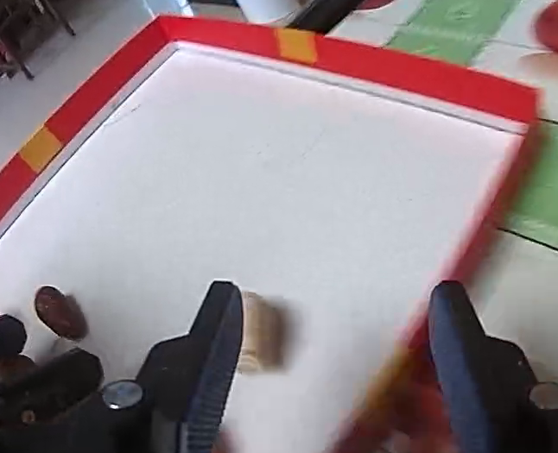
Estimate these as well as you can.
**Question:** Measure how far pixel <497, 66> and the beige chunk at pixel <263, 332> are from each other. I need it in millimeters.
**Answer:** 175

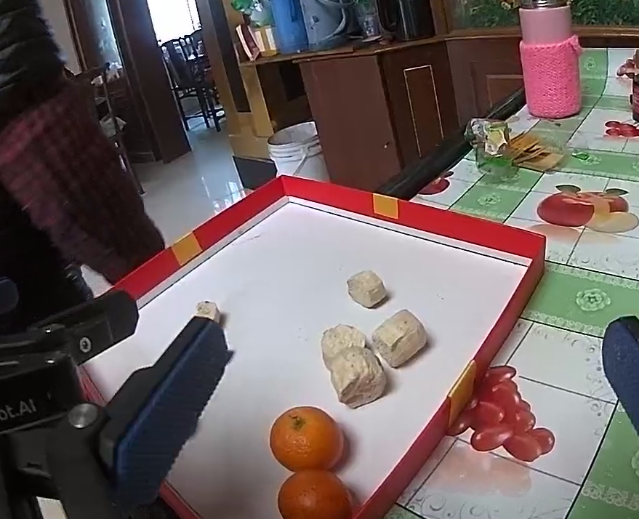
**Question:** Measure how far pixel <252, 354> and pixel <161, 27> are from each other. I need it in millimeters.
**Answer:** 4489

